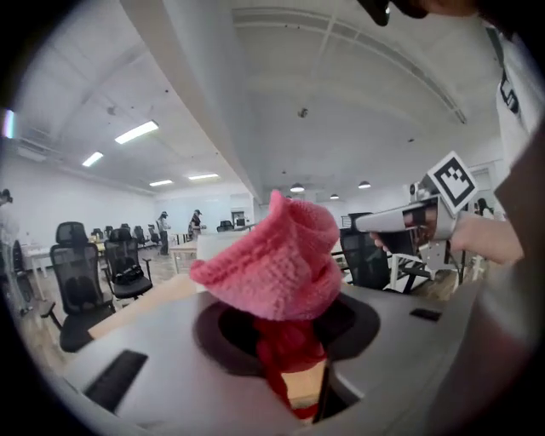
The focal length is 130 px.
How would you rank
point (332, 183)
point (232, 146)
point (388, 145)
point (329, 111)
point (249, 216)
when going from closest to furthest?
point (232, 146) < point (329, 111) < point (388, 145) < point (249, 216) < point (332, 183)

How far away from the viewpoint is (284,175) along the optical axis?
5612mm

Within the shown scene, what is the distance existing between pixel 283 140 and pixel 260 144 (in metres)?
0.707

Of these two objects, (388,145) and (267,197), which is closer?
(388,145)

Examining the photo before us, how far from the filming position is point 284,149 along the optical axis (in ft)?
12.393

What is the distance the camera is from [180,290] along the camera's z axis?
0.579m

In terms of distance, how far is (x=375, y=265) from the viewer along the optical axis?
2.918 ft

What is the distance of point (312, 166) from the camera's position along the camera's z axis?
15.948 feet

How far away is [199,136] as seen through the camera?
2782 mm

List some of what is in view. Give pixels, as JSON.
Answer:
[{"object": "cloth", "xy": [281, 264]}]

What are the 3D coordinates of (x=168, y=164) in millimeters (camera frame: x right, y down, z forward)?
(-4108, -1812, 3581)

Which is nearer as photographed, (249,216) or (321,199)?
(249,216)

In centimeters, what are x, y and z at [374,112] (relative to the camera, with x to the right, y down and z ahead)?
(210.4, -232.7, 207.0)

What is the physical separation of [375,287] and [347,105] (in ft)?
10.531

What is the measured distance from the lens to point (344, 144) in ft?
11.159

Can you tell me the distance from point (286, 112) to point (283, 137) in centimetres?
85.0

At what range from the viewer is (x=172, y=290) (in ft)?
1.838

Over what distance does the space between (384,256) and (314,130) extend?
3266mm
